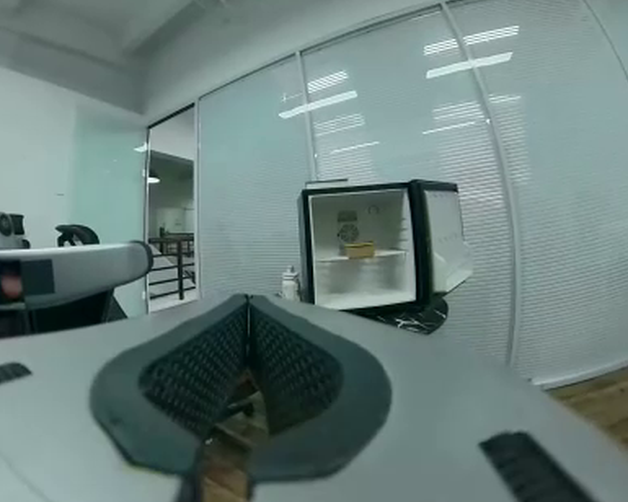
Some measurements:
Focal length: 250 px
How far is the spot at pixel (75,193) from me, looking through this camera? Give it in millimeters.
1565mm
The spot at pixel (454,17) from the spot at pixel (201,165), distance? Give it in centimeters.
224.8cm
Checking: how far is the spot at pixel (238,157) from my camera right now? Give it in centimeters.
174.8cm
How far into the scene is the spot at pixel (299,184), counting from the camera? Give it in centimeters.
159.8cm
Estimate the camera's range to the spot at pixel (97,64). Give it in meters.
1.478m
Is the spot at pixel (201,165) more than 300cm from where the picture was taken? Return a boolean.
False
